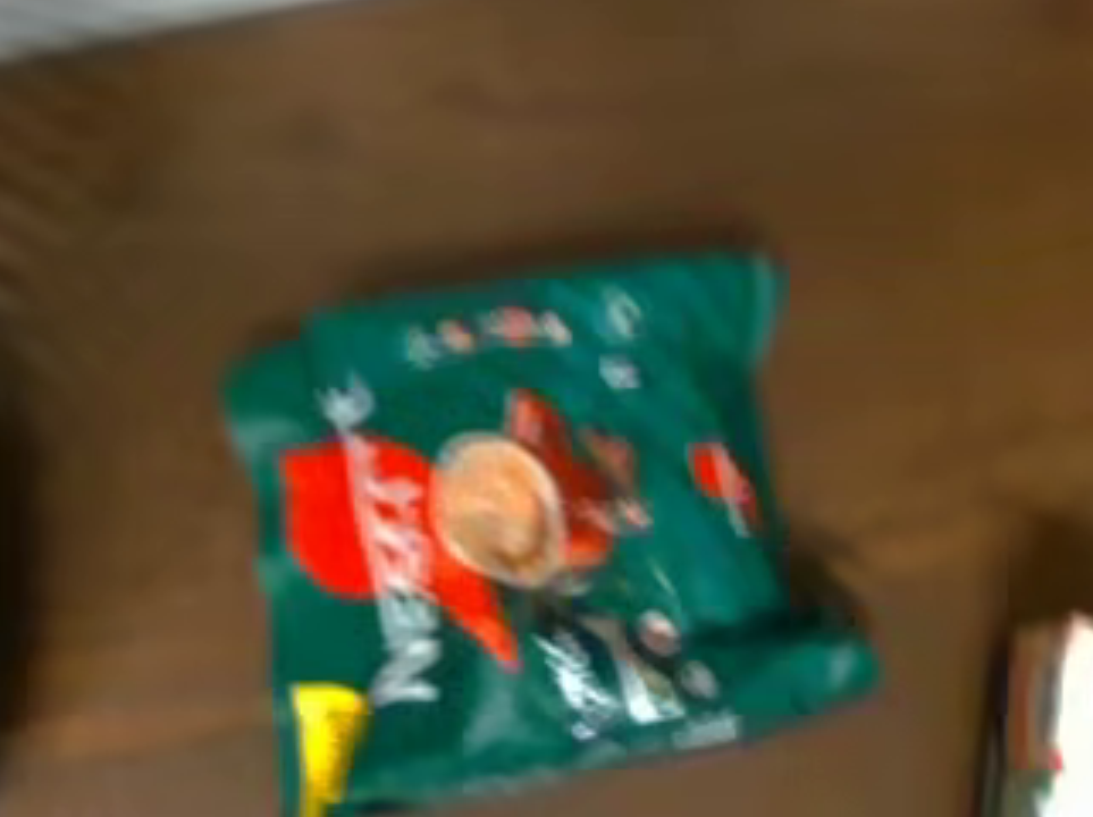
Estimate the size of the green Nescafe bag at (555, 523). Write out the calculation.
Actual span ≈ 21.1 cm
Opposite edges: (262, 580), (767, 482)
Apparent span = √((767 - 262)² + (580 - 482)²) = 514 px
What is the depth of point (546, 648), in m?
0.384
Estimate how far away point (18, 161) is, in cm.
55.0
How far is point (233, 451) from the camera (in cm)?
49.8
